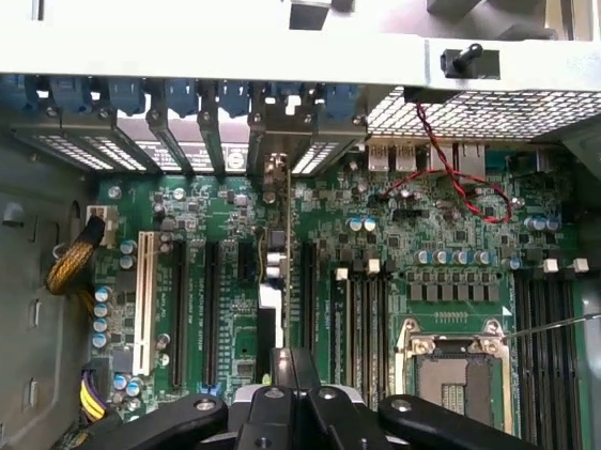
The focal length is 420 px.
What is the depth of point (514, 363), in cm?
27.3
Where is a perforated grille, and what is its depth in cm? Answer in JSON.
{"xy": [486, 114], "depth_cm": 21.0}
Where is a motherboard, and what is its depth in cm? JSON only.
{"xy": [398, 285], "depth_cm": 27.5}
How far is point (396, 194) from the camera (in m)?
0.28
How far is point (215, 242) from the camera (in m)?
0.27
